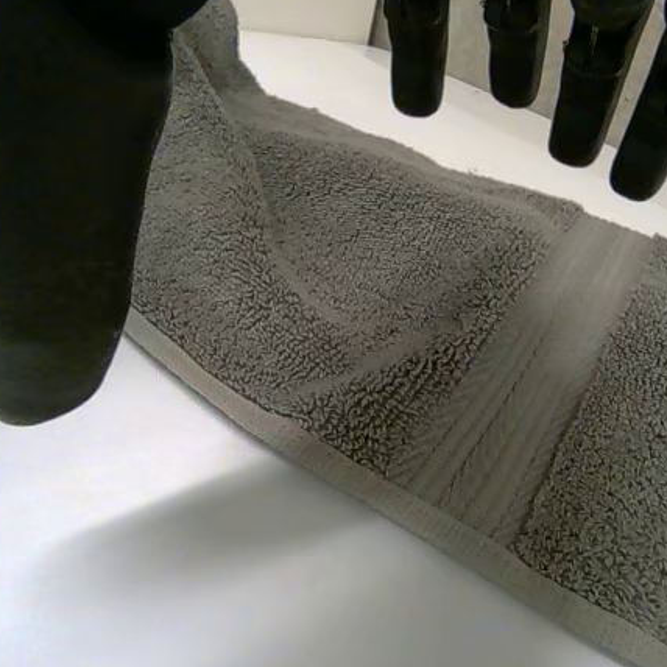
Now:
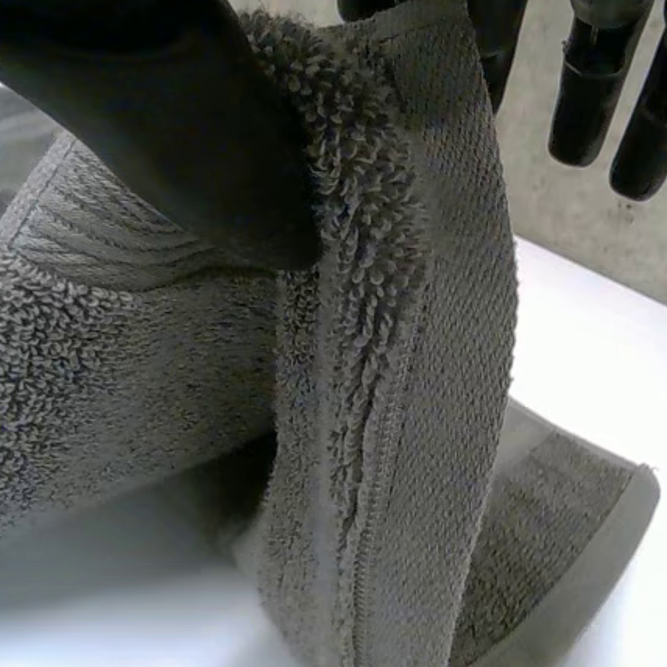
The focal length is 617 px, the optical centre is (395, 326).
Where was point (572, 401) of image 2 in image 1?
out of view
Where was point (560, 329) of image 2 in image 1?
out of view
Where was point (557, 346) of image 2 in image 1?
out of view
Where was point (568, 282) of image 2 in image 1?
out of view
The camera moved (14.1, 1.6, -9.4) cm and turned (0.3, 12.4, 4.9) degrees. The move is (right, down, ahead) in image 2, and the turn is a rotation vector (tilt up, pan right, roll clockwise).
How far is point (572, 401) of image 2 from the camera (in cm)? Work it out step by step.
In image 1: out of view, so can't triangulate
Estimated depth ≈ 47.4 cm
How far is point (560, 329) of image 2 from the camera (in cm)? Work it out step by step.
In image 1: out of view, so can't triangulate
Estimated depth ≈ 55.4 cm
